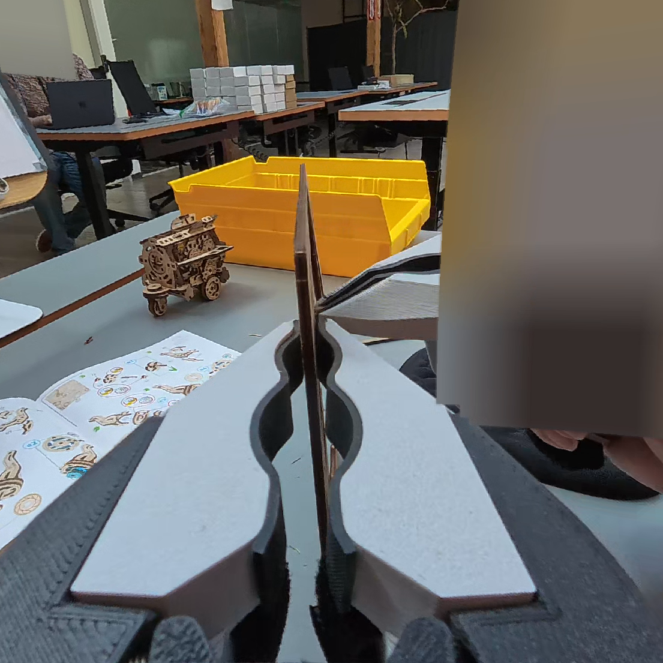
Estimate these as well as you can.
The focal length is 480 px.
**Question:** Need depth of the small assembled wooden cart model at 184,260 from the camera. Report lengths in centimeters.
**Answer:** 50.8 centimeters.

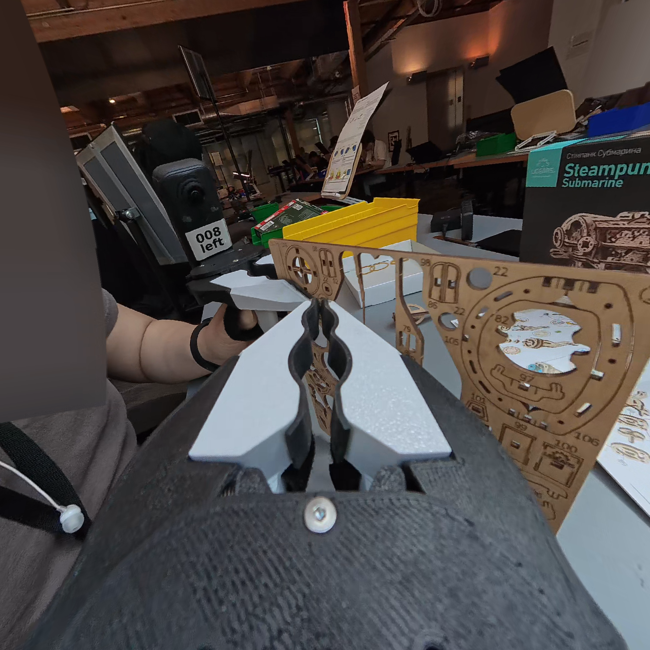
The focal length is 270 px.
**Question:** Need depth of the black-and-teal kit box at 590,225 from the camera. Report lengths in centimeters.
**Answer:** 29.6 centimeters.

